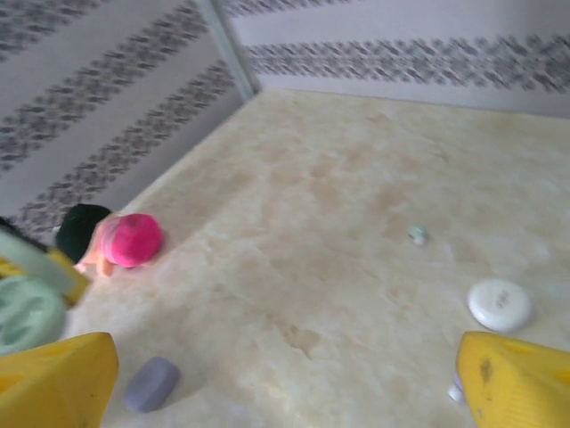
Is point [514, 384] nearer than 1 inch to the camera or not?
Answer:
no
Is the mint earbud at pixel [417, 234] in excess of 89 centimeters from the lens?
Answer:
no
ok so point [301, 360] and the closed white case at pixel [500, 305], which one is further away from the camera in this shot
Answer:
Point [301, 360].
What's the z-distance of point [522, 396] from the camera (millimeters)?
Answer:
Approximately 70 millimeters.
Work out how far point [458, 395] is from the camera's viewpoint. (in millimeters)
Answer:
Depth: 283 millimeters.
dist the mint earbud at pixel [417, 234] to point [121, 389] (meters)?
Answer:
0.397 meters
